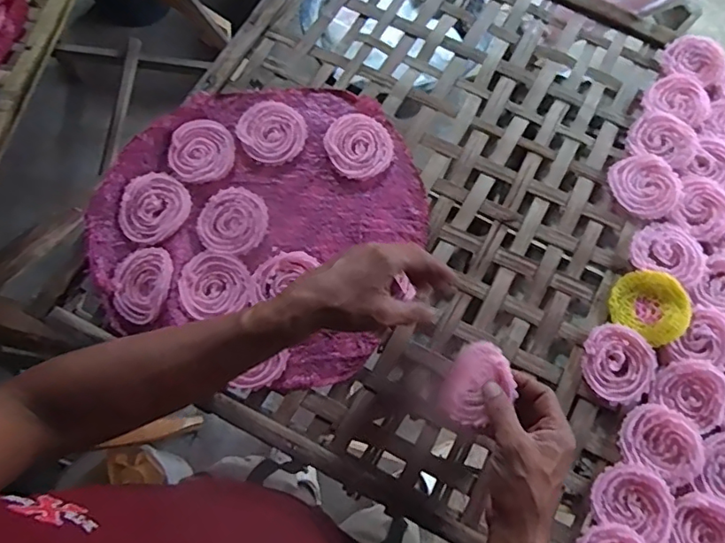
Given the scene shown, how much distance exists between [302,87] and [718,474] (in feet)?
1.942

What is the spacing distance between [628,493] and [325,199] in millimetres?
422

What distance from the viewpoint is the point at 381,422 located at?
525mm

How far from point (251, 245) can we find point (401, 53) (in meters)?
0.292

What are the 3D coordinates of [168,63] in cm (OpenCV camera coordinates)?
(-52.4, -56.8, 150.7)

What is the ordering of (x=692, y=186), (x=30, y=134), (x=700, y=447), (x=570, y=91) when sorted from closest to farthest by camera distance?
(x=700, y=447) → (x=692, y=186) → (x=570, y=91) → (x=30, y=134)

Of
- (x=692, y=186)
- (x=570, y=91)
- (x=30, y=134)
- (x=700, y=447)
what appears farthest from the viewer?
(x=30, y=134)

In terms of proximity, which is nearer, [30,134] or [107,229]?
[107,229]

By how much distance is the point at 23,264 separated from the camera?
75.5cm

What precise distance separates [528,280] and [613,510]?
233mm

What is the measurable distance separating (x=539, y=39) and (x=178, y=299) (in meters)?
0.512

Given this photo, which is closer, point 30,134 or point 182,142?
point 182,142

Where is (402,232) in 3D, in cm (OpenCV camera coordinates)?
(4.3, -4.2, 57.2)

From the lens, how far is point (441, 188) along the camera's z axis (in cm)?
58.9

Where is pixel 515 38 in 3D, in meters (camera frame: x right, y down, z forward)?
(0.187, -0.284, 0.638)

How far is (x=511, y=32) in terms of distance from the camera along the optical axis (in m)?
0.641

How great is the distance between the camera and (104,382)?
0.410 m

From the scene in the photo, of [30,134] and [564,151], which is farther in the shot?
[30,134]

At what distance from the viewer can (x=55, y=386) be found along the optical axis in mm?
402

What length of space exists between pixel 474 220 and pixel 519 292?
0.301 feet

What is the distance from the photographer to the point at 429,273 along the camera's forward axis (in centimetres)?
48.1

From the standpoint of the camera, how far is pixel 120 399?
412 millimetres

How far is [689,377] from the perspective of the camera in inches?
19.96
